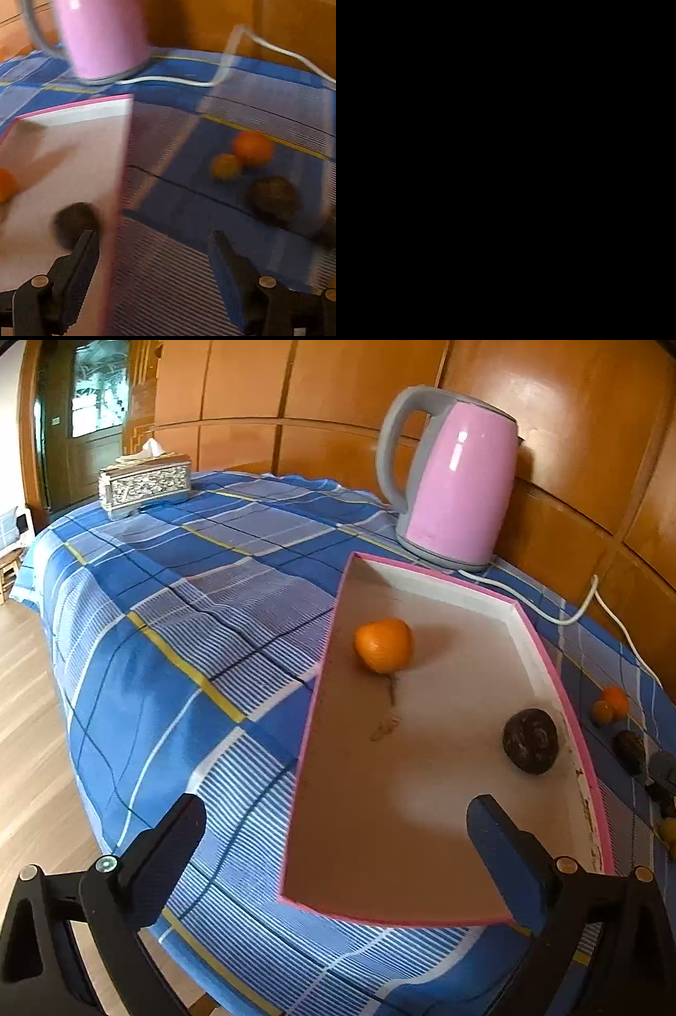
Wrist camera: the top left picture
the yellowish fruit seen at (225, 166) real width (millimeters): 31
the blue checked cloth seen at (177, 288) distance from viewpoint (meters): 0.163
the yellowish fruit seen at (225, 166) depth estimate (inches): 8.4
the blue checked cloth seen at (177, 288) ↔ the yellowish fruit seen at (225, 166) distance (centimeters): 11.6
